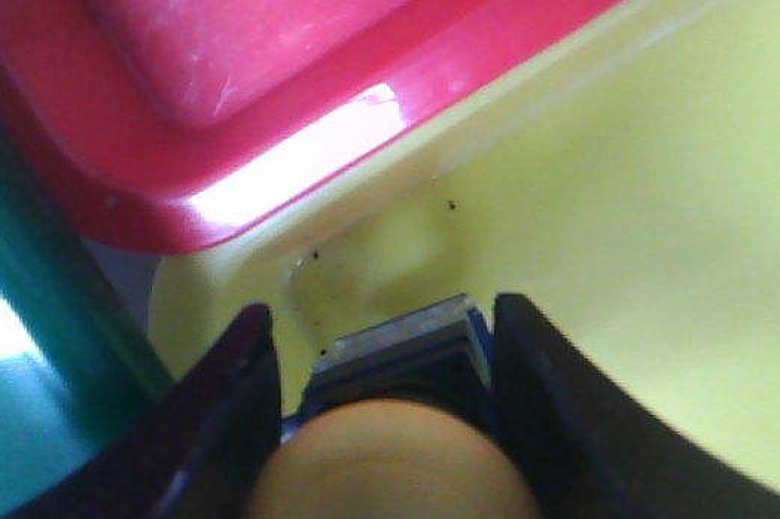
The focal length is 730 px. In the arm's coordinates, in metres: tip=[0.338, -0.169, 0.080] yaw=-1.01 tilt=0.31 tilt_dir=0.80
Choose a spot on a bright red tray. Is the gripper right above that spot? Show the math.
Bright red tray: at (195, 63)
Going straight down, the gripper lands at: (397, 359)
Offset right in the picture ≈ -0.051 m
Offset up in the picture ≈ 0.053 m
Picture right, in the arm's axes = (cos(yaw), sin(yaw)) = (cos(-1.01), sin(-1.01)) = (0.532, -0.847)
Picture up, in the arm's axes = (-sin(yaw), cos(yaw)) = (0.847, 0.532)
Move = offset right × picture right + offset up × picture up = -0.051 × (0.532, -0.847) + 0.053 × (0.847, 0.532) = (0.018, 0.071) m
New position = tip + move = (0.338, -0.169) + (0.018, 0.071) = (0.356, -0.098) m
Distance to move = √(0.018² + 0.071²) = 0.073 m
Lined up (within 0.02 m)? 0.073 ≥ 0.02, so no
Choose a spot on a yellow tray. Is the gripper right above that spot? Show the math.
Yellow tray: at (655, 179)
Going straight down, the gripper lands at: (397, 359)
Offset right in the picture ≈ 0.057 m
Offset up in the picture ≈ 0.023 m
Picture right, in the arm's axes = (cos(yaw), sin(yaw)) = (cos(-1.01), sin(-1.01)) = (0.532, -0.847)
Picture up, in the arm's axes = (-sin(yaw), cos(yaw)) = (0.847, 0.532)
Move = offset right × picture right + offset up × picture up = 0.057 × (0.532, -0.847) + 0.023 × (0.847, 0.532) = (0.050, -0.036) m
New position = tip + move = (0.338, -0.169) + (0.050, -0.036) = (0.388, -0.205) m
Distance to move = √(0.050² + (-0.036)²) = 0.062 m
Lined up (within 0.02 m)? 0.062 ≥ 0.02, so no
